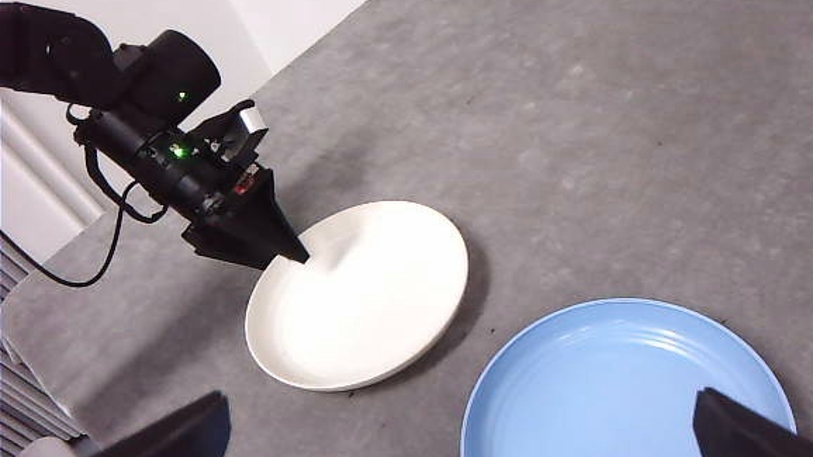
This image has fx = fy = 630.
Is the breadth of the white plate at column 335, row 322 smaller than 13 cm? No.
